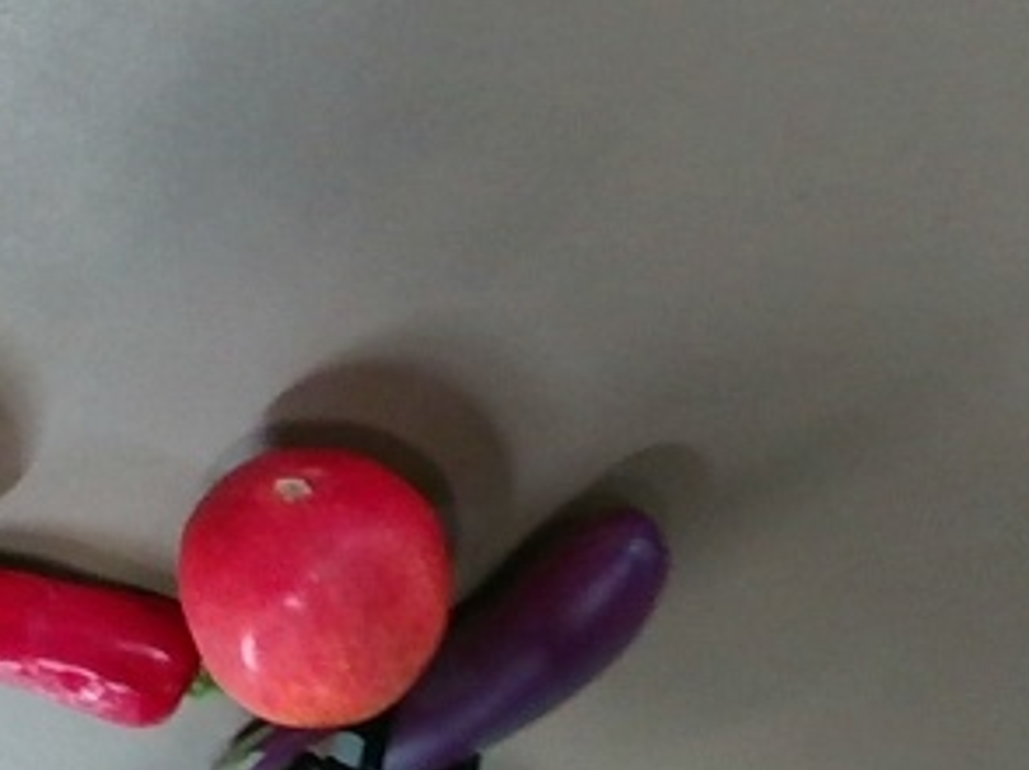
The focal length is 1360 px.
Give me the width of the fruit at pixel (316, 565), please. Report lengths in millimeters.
about 72 mm
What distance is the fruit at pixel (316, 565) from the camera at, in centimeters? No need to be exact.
about 35 cm
